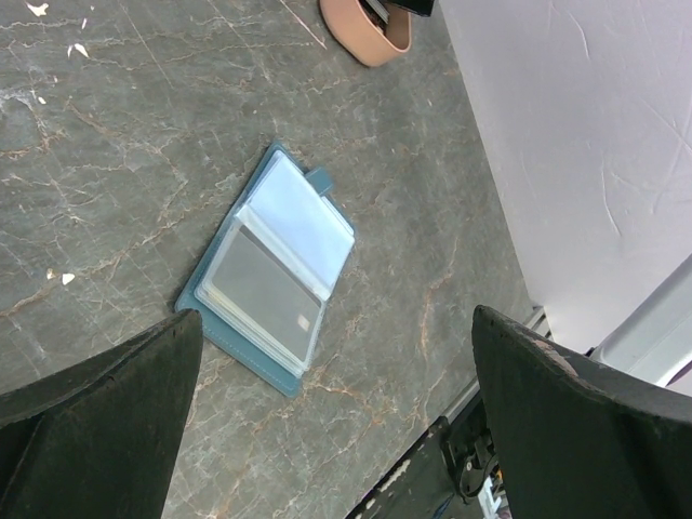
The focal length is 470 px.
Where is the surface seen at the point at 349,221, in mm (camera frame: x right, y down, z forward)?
(3, -33, 408)

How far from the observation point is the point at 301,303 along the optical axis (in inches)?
12.81

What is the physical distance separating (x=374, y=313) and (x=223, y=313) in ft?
0.544

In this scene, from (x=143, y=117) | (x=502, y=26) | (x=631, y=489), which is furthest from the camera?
(x=502, y=26)

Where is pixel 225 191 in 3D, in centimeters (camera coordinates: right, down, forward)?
(-8.0, -4.5, 31.0)

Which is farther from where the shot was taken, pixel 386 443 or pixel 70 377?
pixel 386 443

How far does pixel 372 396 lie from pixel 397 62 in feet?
1.270

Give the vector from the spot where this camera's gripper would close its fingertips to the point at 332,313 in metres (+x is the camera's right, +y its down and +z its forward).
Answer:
(-0.007, 0.023, 0.216)

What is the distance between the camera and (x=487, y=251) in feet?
2.076

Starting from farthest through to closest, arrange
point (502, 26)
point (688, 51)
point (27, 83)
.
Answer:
point (502, 26) > point (688, 51) > point (27, 83)

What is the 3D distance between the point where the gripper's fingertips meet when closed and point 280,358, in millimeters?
161

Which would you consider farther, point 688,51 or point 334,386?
point 688,51

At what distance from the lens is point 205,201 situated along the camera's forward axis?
11.69 inches

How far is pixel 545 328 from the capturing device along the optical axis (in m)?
0.750

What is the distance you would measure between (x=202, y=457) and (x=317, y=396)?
9.8 cm

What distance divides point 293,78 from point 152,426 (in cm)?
34.5

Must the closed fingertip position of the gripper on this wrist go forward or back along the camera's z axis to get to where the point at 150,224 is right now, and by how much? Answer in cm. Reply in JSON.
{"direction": "forward", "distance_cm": 11.5}

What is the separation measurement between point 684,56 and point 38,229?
0.718 meters

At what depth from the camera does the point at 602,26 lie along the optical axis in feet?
2.055

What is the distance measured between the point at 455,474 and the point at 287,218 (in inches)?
11.42

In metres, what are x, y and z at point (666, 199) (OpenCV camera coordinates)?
(0.433, -0.081, 0.630)

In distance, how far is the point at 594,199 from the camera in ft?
2.227

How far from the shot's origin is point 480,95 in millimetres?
729

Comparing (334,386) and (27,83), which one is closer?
(27,83)

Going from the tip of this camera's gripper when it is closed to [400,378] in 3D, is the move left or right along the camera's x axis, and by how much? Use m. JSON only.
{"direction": "right", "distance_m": 0.052}

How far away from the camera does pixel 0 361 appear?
19.6cm

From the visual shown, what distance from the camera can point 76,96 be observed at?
0.246 metres
